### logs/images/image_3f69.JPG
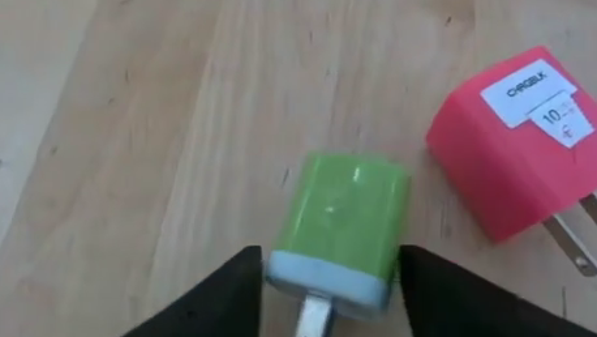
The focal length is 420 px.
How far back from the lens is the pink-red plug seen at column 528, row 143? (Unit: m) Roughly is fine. 0.10
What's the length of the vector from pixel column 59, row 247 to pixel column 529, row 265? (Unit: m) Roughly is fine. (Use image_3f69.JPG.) 0.14
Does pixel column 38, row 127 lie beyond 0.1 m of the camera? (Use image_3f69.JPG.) Yes
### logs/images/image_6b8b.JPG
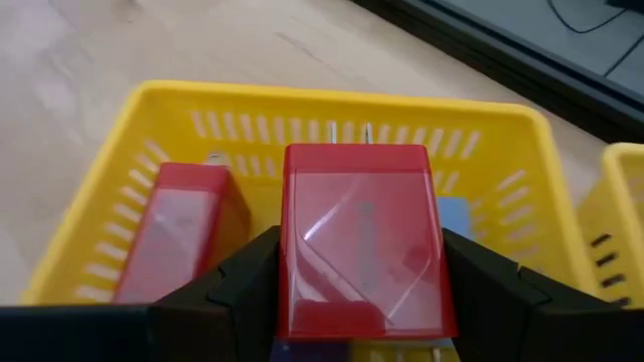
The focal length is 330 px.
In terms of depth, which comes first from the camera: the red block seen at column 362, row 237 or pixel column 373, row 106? red block seen at column 362, row 237
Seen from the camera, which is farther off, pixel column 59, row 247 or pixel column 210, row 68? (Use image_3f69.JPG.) pixel column 210, row 68
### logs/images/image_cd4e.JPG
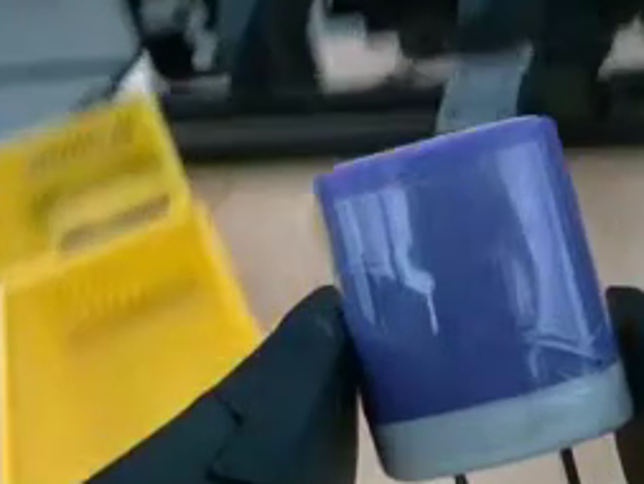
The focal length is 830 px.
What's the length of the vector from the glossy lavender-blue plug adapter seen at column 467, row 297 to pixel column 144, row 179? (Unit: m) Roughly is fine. 0.51
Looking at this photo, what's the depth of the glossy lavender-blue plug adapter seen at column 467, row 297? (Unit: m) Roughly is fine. 0.09
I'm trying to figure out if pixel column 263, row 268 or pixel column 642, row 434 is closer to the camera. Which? pixel column 642, row 434
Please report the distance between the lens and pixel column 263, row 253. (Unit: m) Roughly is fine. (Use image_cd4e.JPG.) 0.50
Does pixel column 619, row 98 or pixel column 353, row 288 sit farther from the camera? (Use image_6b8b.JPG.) pixel column 619, row 98
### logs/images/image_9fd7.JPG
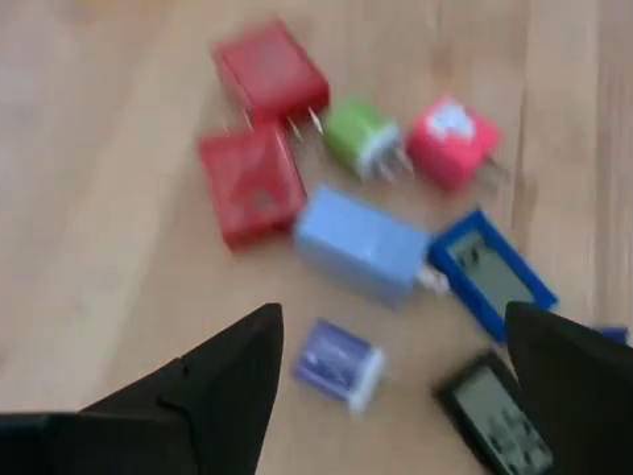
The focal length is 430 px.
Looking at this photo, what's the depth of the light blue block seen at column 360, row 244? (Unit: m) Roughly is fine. 0.18
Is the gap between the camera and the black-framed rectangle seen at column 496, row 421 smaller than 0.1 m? No
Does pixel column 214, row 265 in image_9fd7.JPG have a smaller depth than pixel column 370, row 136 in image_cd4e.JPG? Yes
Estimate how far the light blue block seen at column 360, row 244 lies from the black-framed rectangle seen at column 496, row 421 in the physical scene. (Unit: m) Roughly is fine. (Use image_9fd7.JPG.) 0.10
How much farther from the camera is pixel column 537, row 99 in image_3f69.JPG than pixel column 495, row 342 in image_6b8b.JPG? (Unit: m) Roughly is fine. 0.03
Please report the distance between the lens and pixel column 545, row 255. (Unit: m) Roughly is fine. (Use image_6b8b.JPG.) 0.10
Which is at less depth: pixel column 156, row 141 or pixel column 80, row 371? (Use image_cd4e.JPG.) pixel column 80, row 371
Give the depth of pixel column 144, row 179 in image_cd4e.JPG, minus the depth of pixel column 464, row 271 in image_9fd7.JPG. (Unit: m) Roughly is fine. 0.37
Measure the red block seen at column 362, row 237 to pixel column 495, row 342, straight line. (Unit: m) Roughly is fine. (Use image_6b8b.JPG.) 0.04
